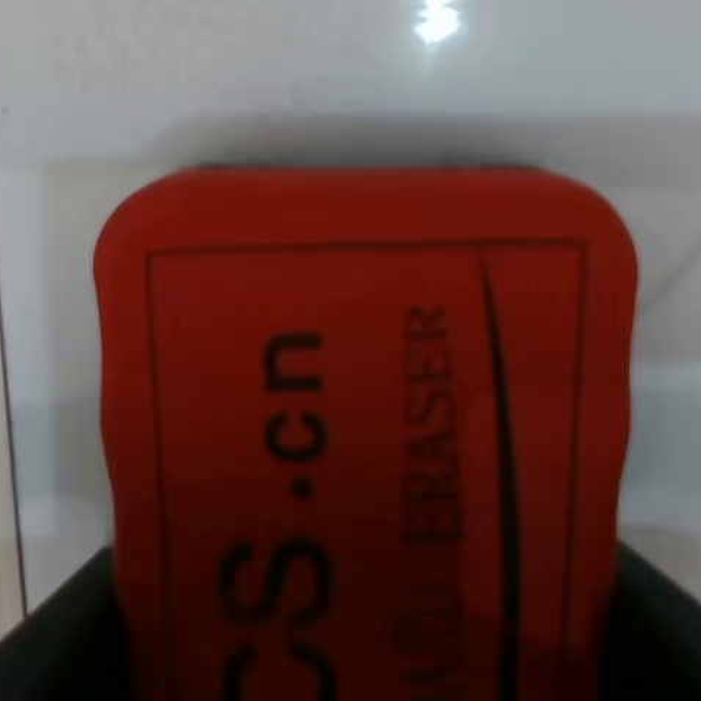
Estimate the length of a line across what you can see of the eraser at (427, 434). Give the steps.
Actual size ≈ 5.2 cm
Edge pixels: (102, 434), (628, 434)
Size in the image = 628 - 102 = 526 px
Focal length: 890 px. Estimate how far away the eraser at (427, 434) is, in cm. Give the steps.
Depth = focal length * actual size / size in the image = 890 * 5.2 / 526 = 8.8 cm
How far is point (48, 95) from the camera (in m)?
0.102
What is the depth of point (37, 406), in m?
0.111
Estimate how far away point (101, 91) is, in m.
0.102
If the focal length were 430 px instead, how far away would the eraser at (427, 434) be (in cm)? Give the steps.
Depth = focal length * actual size / size in the image = 430 * 5.2 / 526 = 4.3 cm
